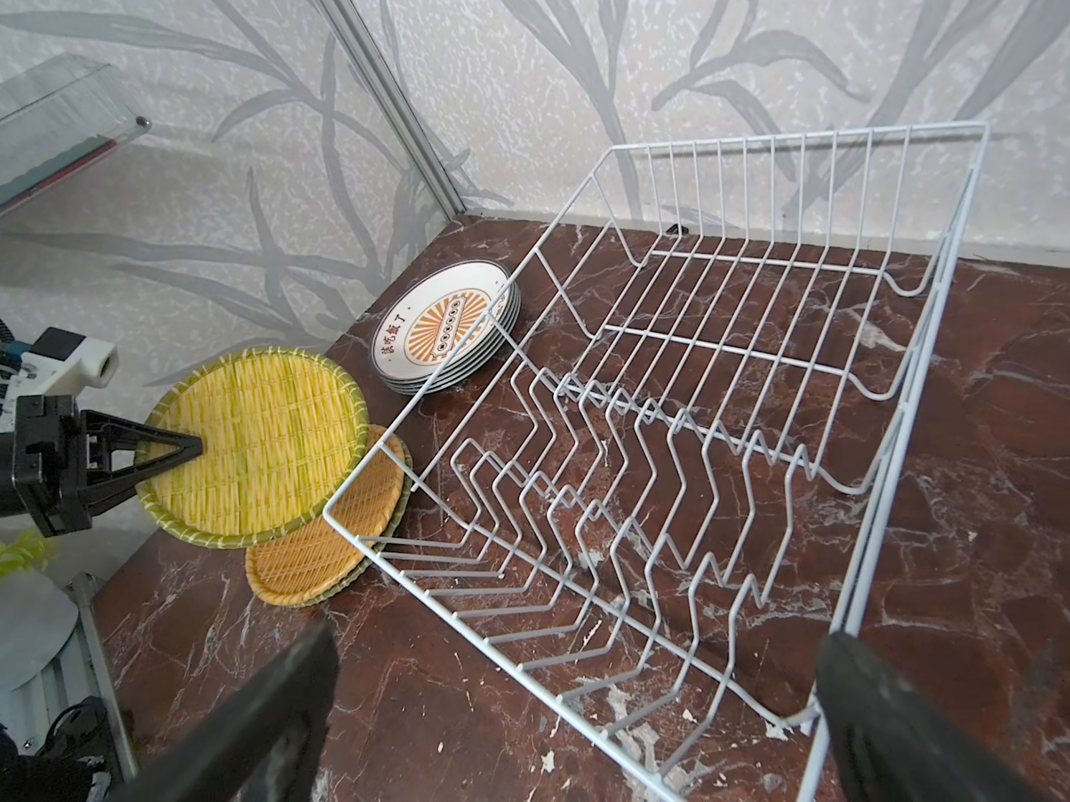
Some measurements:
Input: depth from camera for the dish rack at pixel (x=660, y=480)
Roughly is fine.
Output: 40 centimetres
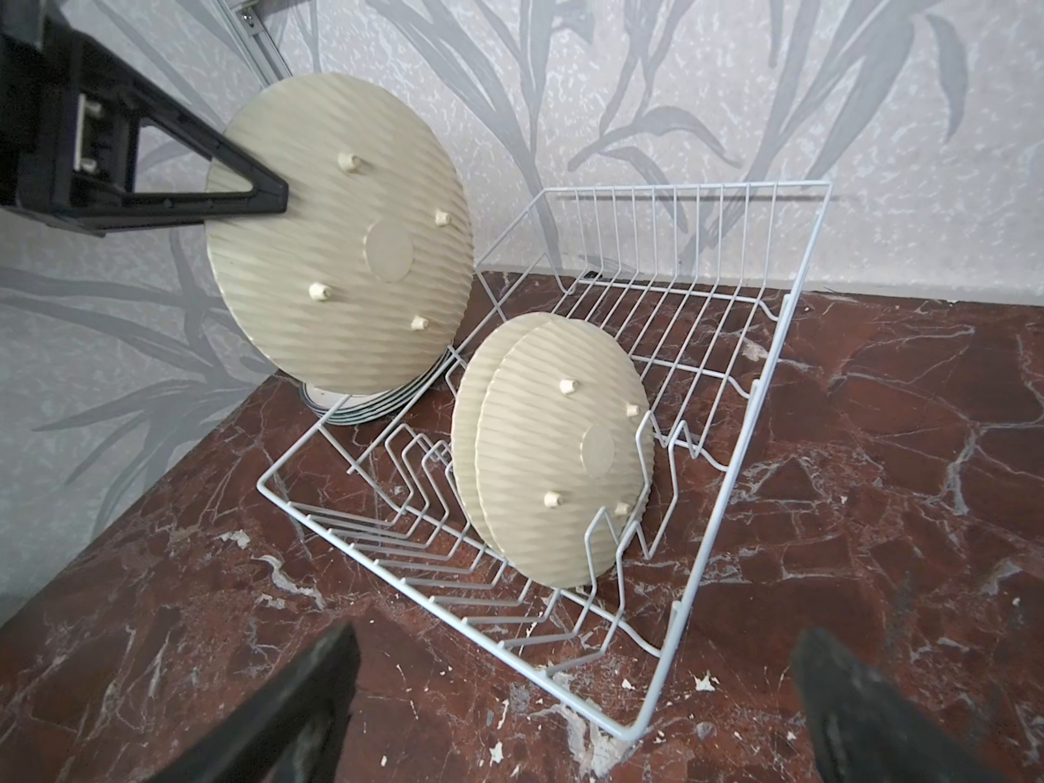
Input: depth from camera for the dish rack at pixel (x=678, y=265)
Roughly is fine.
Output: 59 centimetres
